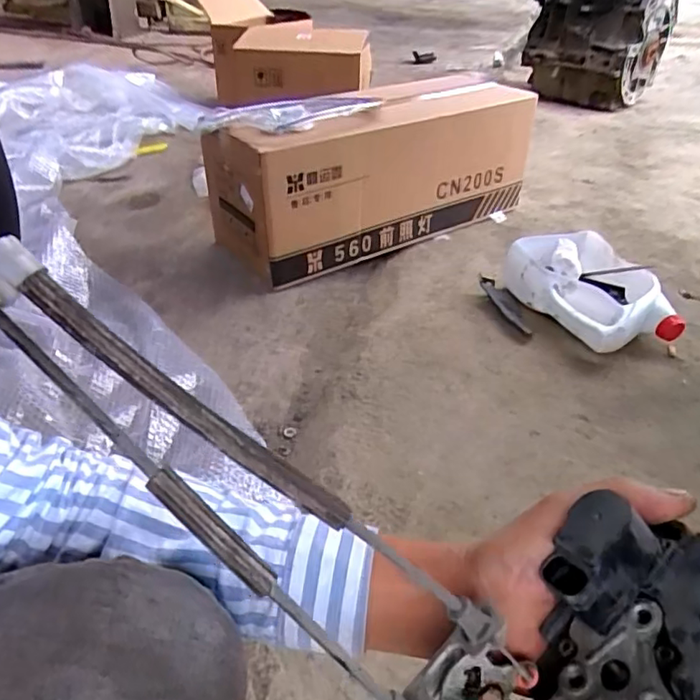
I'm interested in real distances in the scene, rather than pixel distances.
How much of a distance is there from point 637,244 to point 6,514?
141.1 centimetres

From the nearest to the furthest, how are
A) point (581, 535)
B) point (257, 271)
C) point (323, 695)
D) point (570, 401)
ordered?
point (581, 535)
point (323, 695)
point (570, 401)
point (257, 271)

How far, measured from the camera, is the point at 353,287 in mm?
1230

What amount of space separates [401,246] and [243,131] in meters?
0.44

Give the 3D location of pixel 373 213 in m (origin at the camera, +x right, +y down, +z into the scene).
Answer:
(0.049, -0.288, 1.197)

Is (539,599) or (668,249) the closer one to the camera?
(539,599)

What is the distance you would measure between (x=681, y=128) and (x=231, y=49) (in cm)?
155.5

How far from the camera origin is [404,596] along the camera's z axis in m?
0.28

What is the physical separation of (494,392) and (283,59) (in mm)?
1196

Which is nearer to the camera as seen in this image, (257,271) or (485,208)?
(257,271)

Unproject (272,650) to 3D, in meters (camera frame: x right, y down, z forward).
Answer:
(-0.082, 0.315, 0.595)

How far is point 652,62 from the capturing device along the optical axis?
2.15 m

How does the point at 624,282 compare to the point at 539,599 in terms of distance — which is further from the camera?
the point at 624,282

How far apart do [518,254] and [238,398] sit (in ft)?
1.96

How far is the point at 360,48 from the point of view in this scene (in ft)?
5.21

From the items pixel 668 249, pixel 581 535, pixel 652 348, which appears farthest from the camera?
pixel 668 249

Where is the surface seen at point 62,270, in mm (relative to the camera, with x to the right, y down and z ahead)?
(-597, -164, 1175)

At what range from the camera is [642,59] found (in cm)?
207.6

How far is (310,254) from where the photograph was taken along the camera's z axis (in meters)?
1.16

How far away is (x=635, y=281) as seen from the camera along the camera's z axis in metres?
1.09

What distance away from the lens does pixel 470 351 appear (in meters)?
1.00

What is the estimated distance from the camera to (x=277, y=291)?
1.17m

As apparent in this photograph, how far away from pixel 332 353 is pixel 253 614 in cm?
76.0
